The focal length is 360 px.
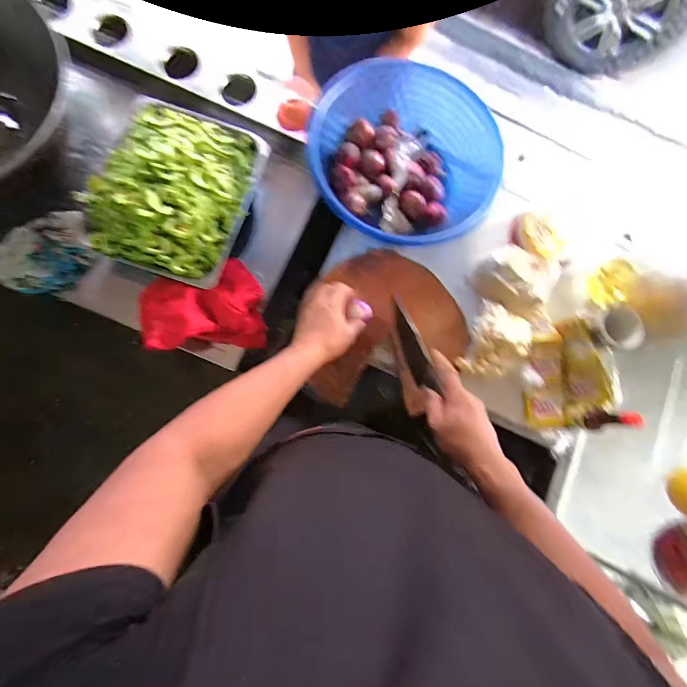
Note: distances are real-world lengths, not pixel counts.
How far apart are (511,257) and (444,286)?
0.492 feet

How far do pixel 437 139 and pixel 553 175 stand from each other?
168.1cm

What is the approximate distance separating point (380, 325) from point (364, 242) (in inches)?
6.85

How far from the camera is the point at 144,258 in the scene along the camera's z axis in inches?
24.95

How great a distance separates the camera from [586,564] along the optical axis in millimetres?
376

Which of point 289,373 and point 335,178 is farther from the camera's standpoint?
point 335,178

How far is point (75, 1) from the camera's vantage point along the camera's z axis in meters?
0.72

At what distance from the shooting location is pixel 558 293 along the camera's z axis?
0.80 metres

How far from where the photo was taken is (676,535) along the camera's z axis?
519mm

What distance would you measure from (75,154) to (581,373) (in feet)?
3.54

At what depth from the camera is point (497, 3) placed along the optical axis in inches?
79.07

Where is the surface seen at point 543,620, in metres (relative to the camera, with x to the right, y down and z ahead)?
(0.123, 0.170, 0.219)

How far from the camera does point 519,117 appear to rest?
2.30 meters

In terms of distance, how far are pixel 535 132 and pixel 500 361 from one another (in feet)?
7.58

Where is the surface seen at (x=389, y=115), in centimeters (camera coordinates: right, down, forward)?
(8.8, -44.1, 69.0)

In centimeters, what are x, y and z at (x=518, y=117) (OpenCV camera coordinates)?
(112.3, -145.3, 229.7)

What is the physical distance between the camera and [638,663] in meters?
0.21

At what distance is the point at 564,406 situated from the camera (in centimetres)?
70.0

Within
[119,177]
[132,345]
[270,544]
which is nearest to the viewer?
[270,544]

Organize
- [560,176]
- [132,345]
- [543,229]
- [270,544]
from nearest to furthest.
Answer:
[270,544], [543,229], [132,345], [560,176]

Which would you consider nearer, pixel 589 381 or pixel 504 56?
pixel 589 381

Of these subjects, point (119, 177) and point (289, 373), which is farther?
point (119, 177)

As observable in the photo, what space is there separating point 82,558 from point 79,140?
0.81 metres
